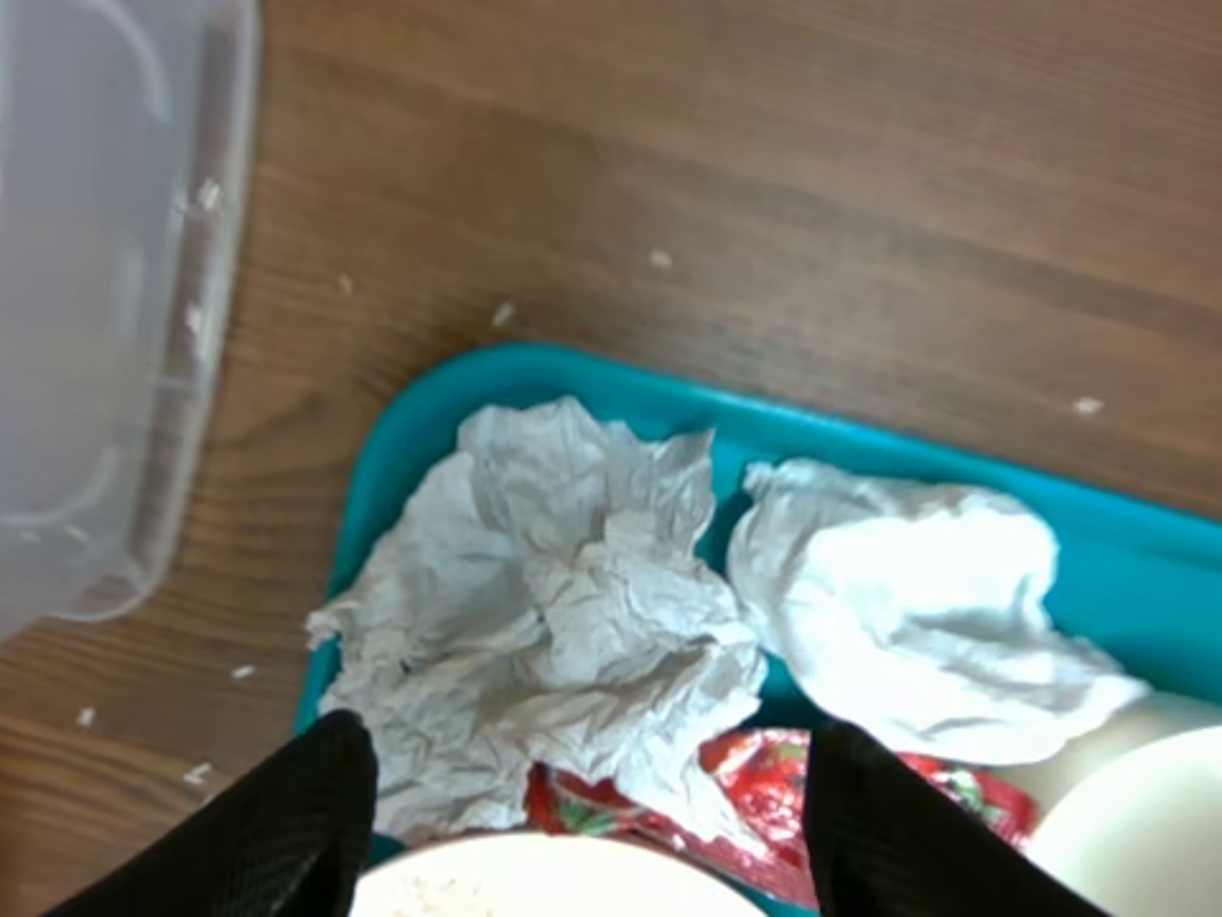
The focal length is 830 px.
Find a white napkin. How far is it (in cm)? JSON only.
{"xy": [887, 571], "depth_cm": 20.0}
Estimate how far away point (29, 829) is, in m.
0.26
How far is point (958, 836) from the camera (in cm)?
6.5
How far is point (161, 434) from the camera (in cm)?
23.5
